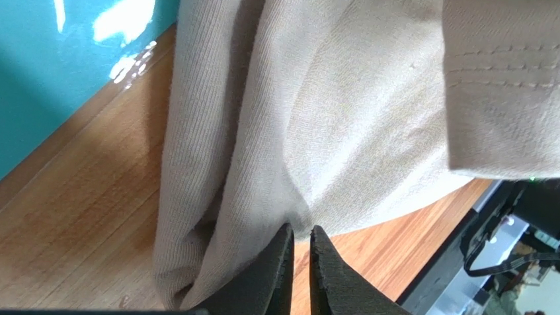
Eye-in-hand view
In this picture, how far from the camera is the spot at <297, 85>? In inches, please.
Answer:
Approximately 4.5 in
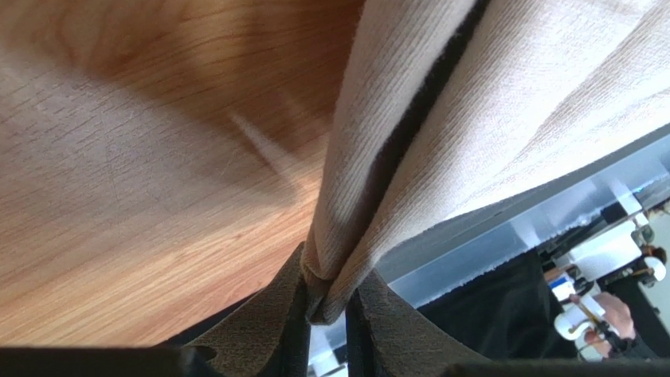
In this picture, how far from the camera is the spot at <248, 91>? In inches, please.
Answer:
Approximately 3.6 in
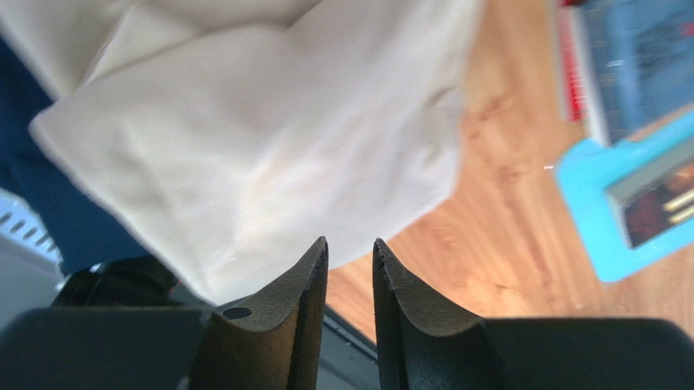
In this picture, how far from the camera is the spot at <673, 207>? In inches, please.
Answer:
Approximately 17.2 in
